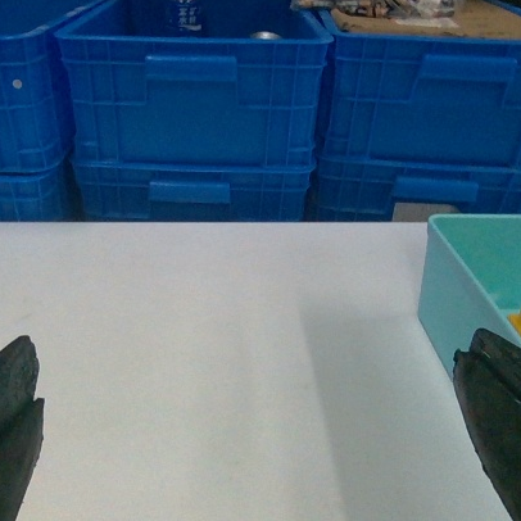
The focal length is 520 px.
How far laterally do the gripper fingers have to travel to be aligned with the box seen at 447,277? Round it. 7 inches right
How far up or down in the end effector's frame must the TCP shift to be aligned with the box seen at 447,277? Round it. 7 inches down
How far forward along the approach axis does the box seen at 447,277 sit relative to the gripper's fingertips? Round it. 10 inches
